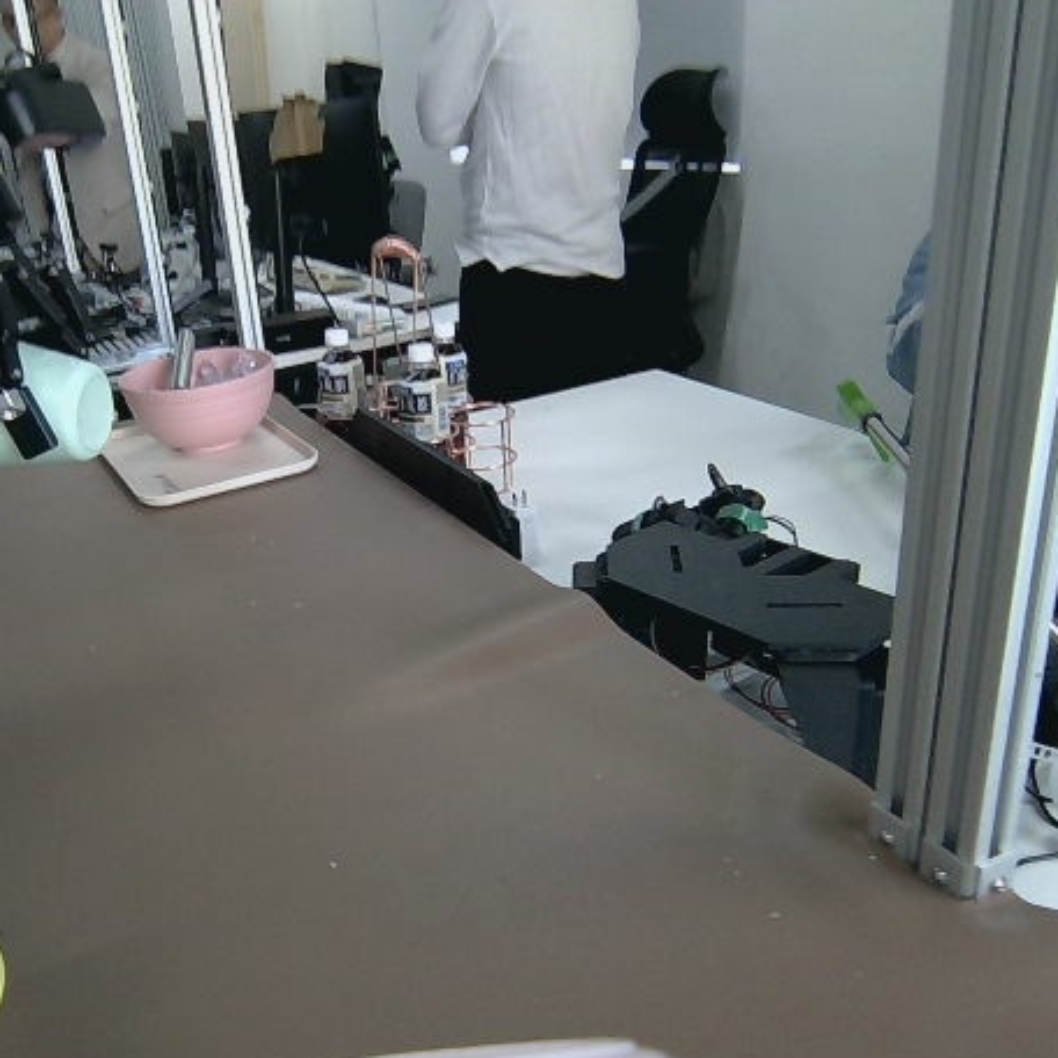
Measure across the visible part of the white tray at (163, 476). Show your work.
Real size ≈ 26.4 cm
Opposite edges: (110, 465), (316, 458)
Apparent size = √((316 − 110)² + (465 − 458)²) = 206 px
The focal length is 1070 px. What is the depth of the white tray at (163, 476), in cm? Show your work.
Distance from the camera = focal length × real size ÷ apparent size = 1070 × 26.4 ÷ 206 = 137.1 cm
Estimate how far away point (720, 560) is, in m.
0.886
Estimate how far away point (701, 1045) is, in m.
0.485
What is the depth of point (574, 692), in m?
0.764
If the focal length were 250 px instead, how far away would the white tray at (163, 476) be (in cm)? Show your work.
Distance from the camera = focal length × real size ÷ apparent size = 250 × 26.4 ÷ 206 = 32.0 cm
